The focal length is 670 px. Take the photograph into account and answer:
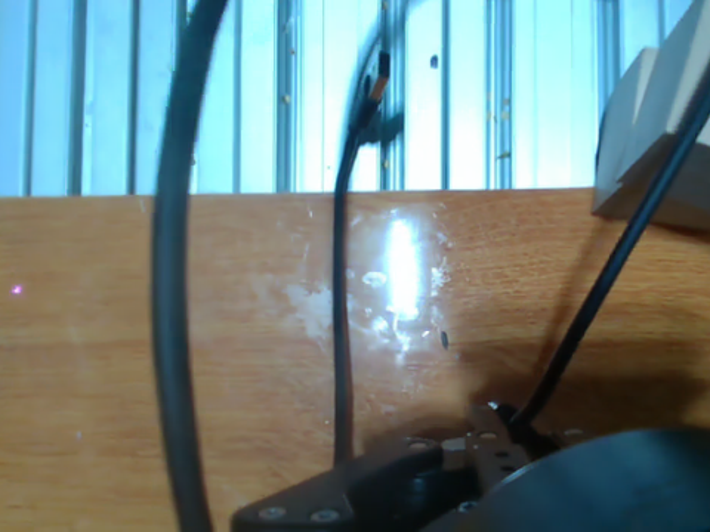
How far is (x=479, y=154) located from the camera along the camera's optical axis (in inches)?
11.09

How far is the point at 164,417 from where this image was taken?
0.377ft

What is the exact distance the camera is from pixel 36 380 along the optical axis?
0.293 m

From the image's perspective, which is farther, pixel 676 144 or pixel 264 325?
pixel 264 325

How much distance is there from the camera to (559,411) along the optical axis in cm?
26.9

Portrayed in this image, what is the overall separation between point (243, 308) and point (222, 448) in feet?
0.194

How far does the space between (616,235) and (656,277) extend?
0.023m

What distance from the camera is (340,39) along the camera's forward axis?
0.291 m

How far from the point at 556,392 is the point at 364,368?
8.0 centimetres

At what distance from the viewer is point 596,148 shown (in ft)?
0.910

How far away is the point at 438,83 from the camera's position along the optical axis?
285mm

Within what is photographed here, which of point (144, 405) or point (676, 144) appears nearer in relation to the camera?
point (676, 144)

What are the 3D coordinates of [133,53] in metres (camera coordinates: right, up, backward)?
(-0.097, 0.093, -0.301)

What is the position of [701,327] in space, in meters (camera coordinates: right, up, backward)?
(0.141, -0.025, -0.265)

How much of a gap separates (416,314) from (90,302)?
0.139 meters

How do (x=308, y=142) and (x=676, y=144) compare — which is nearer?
(x=676, y=144)

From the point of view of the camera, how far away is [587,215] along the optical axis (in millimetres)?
272

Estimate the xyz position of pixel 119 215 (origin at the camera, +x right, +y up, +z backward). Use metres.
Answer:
(-0.101, 0.022, -0.294)

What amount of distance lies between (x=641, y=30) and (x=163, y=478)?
0.275 meters

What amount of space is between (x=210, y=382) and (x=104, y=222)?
83mm

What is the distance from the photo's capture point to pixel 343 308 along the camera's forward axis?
281 mm
